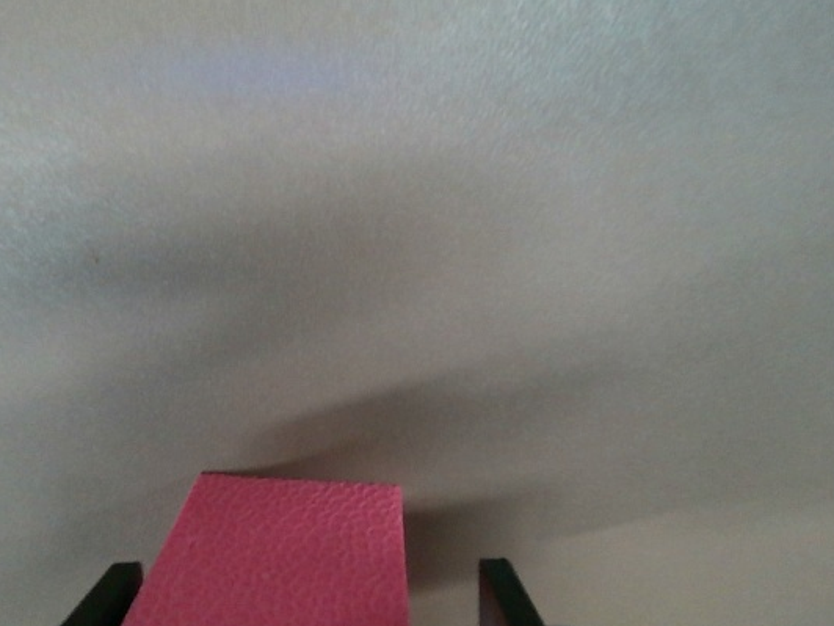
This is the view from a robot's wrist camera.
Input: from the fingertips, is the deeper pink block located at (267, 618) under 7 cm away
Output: yes
